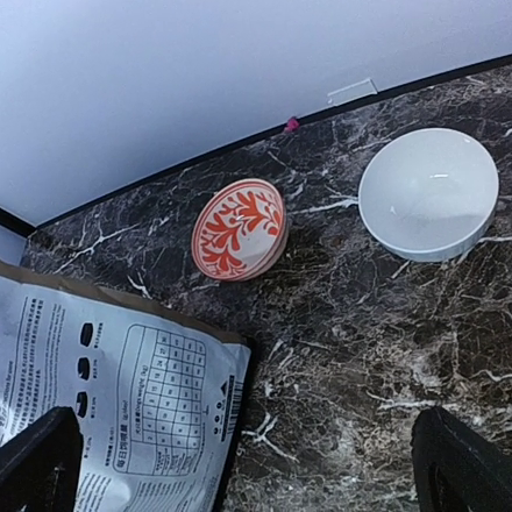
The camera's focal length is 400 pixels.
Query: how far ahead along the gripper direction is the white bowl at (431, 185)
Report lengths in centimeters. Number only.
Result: 25.4
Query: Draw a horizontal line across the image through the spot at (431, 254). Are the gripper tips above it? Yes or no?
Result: No
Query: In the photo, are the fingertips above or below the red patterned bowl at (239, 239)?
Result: Below
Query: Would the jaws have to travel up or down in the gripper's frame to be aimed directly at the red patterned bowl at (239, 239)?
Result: down
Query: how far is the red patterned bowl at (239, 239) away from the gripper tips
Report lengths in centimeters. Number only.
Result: 36.4
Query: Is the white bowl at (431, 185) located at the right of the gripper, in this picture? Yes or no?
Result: Yes
